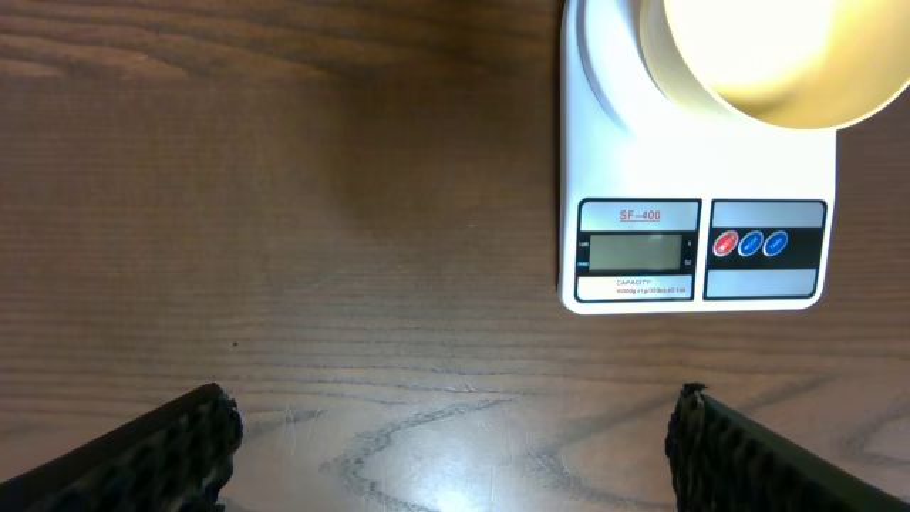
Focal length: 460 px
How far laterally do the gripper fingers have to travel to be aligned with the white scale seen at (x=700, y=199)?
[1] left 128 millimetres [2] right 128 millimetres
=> 2
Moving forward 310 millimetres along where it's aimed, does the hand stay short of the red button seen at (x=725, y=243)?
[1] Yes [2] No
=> 2
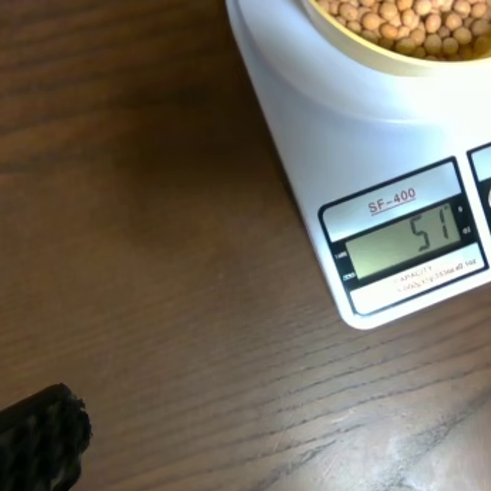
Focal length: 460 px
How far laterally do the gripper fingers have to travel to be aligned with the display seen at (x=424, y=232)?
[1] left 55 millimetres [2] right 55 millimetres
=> 2
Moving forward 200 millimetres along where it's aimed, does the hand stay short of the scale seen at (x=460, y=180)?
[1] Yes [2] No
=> 2
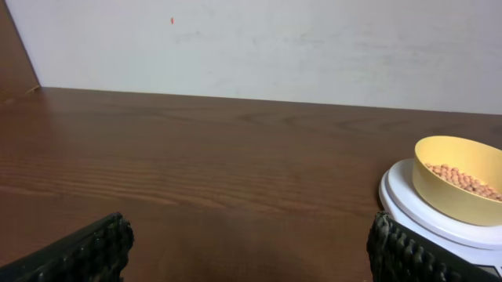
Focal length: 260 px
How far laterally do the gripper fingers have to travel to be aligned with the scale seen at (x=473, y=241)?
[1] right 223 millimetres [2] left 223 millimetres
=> 1
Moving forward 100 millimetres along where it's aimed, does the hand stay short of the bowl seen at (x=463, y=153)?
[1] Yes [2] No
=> 1
